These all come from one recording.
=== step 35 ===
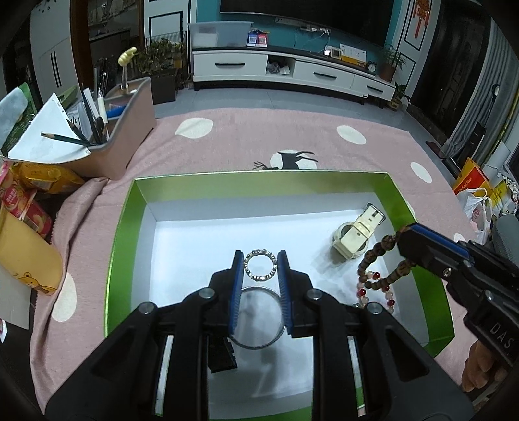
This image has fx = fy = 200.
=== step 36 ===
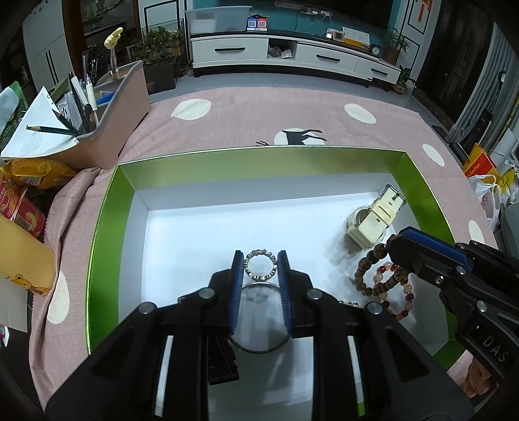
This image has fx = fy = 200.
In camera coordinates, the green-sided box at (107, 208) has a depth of 11 centimeters.
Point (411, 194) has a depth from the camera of 16 centimeters.
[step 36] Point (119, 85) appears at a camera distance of 21 centimeters.
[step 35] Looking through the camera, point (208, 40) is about 111 centimeters away.
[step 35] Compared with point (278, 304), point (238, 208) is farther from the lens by 4 centimeters.
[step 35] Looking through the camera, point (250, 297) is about 17 centimeters away.
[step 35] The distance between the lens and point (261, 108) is 38 centimeters.
